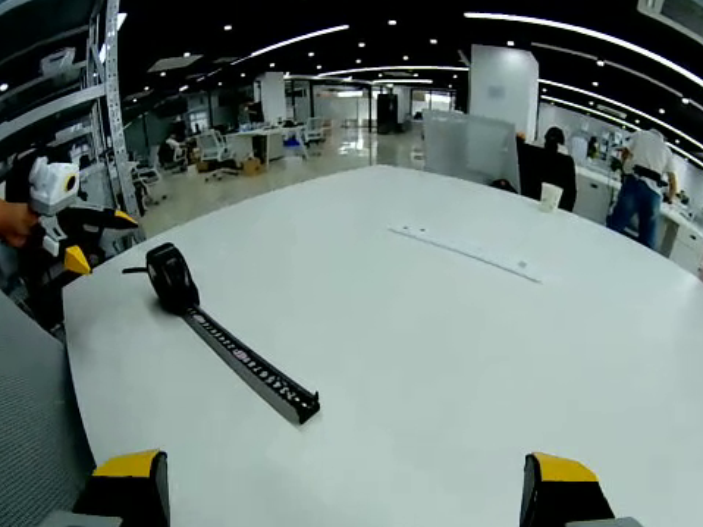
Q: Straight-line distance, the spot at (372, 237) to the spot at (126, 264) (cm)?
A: 49.7 centimetres
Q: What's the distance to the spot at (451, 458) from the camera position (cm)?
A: 19.3 centimetres
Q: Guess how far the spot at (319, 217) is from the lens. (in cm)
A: 61.7 centimetres
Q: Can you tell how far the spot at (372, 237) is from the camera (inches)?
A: 20.8 inches
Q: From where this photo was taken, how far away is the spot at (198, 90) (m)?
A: 5.232 metres
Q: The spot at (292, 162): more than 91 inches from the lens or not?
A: Yes
